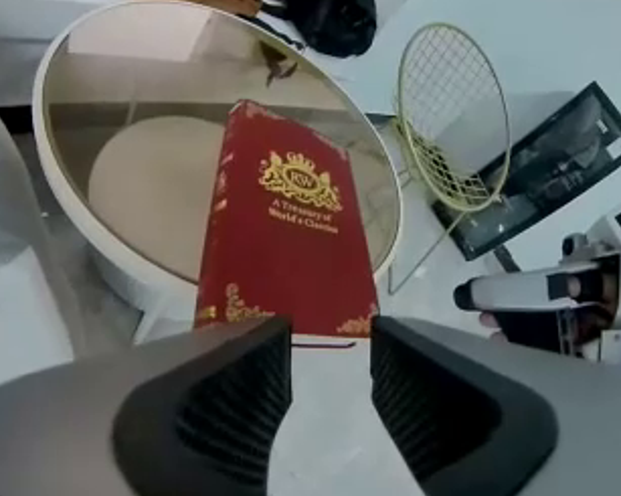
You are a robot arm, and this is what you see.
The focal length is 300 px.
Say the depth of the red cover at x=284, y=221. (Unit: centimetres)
about 29.5 centimetres

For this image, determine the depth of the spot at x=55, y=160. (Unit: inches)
about 9.1 inches

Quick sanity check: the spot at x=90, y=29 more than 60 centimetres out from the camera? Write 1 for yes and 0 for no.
0

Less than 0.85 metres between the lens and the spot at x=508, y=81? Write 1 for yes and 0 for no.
0

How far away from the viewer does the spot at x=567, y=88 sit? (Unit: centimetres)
about 122.8 centimetres

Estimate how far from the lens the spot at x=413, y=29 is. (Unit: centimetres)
about 96.1 centimetres

